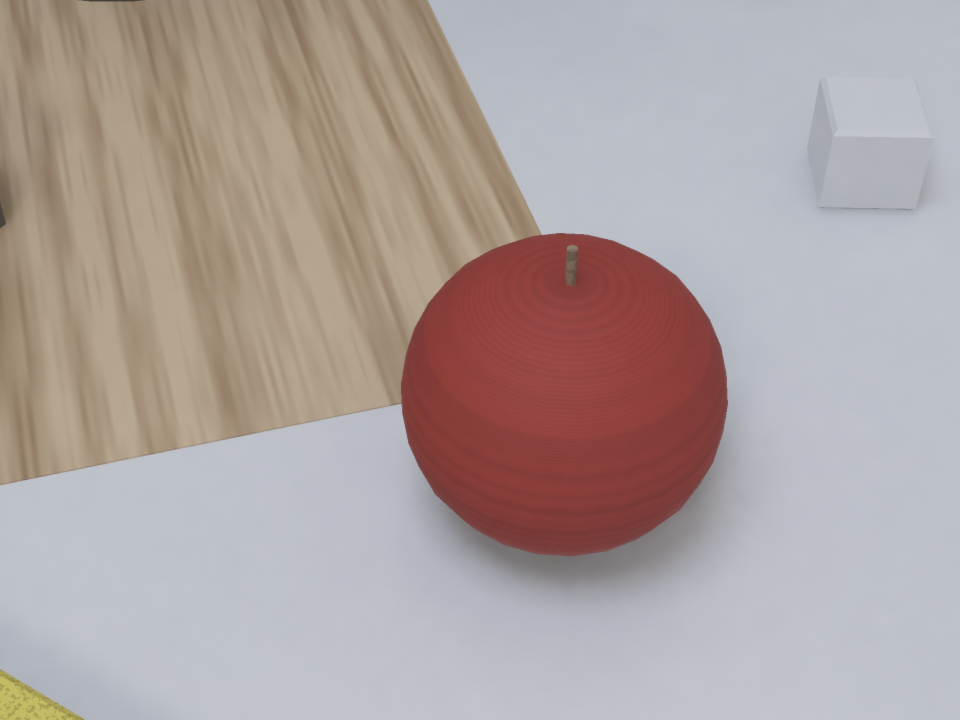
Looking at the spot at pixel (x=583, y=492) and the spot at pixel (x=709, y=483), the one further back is the spot at pixel (x=709, y=483).
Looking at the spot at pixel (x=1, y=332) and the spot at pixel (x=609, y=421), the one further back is the spot at pixel (x=1, y=332).
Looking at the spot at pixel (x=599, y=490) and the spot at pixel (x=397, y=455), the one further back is the spot at pixel (x=397, y=455).
